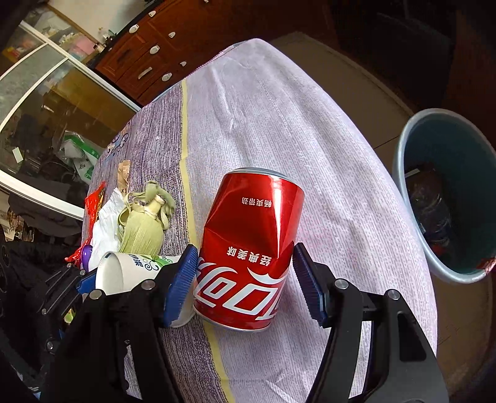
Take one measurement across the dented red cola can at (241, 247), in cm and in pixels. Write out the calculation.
Physical size ≈ 5.4 cm
Opposite edges: (202, 239), (290, 258)
Size in the image = √((290 - 202)² + (258 - 239)²) = 90 px
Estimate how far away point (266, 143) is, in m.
0.183
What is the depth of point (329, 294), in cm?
7.2
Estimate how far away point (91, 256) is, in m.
0.211
